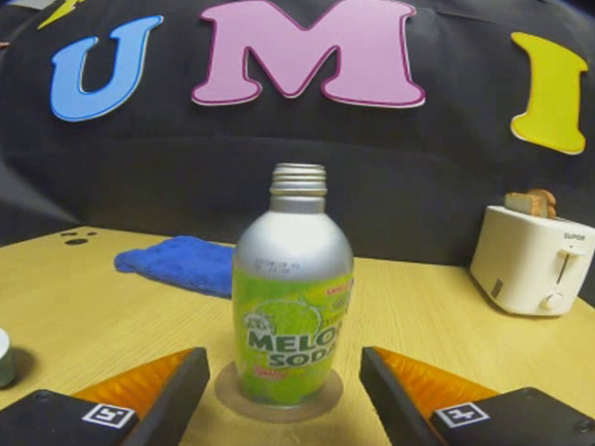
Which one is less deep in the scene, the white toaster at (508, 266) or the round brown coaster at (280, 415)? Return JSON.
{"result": "round brown coaster"}

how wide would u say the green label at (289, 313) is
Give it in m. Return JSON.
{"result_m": 0.058}

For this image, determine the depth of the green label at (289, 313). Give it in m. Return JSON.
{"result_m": 0.139}

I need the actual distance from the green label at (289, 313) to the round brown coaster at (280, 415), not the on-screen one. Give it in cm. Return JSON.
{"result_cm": 9.4}

